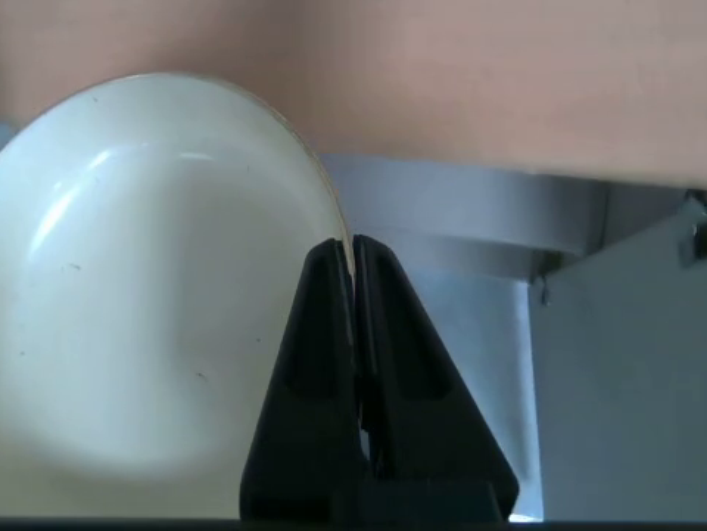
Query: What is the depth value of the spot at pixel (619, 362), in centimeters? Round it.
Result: 47
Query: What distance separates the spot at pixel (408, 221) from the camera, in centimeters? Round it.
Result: 60
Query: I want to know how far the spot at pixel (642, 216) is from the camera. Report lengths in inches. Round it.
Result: 17
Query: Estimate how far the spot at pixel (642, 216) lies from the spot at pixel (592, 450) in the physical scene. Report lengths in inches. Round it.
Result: 11
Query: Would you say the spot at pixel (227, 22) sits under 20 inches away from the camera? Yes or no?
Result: Yes.
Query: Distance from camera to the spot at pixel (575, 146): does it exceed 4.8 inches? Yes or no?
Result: Yes.
